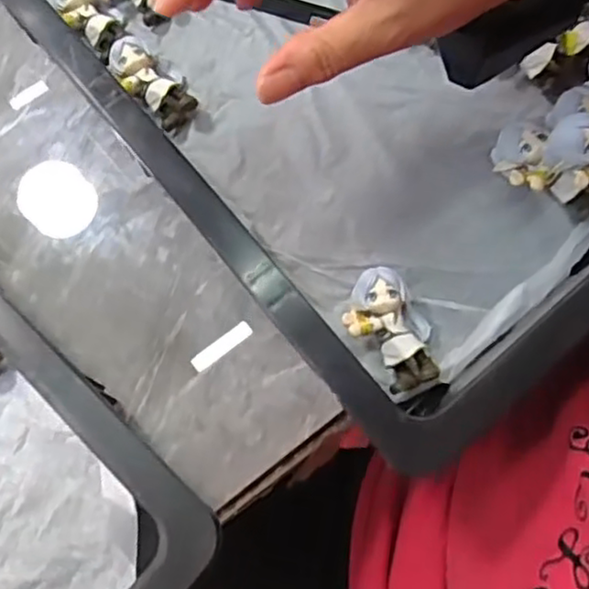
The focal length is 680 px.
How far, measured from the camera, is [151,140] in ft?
1.002

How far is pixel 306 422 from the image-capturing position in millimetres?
365

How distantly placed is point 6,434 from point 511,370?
0.830ft

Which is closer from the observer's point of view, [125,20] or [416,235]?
[416,235]

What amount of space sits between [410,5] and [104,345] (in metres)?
0.237

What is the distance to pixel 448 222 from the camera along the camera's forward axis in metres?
0.377

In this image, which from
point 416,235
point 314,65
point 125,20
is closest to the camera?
point 314,65

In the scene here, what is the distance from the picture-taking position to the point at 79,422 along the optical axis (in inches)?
11.11

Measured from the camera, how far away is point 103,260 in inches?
15.43

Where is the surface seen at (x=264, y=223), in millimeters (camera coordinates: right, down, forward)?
(-18, -41, 382)

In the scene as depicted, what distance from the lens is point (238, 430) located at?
1.196 ft

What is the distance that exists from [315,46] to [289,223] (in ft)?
0.441

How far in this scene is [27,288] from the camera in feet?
1.270

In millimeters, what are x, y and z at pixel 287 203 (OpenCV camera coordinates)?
(-5, -52, 383)

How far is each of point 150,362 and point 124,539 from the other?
0.094 meters

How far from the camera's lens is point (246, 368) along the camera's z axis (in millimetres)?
373

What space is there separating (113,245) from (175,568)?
194 mm

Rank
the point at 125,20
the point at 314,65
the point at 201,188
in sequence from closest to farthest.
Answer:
the point at 314,65 → the point at 201,188 → the point at 125,20

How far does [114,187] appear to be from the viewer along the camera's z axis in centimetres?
40.1

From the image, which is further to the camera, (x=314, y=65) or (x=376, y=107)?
(x=376, y=107)

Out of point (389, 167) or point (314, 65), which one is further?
point (389, 167)

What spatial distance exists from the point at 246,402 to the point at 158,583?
12.1 centimetres

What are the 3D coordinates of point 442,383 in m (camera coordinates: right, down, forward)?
(0.073, 0.043, 0.351)
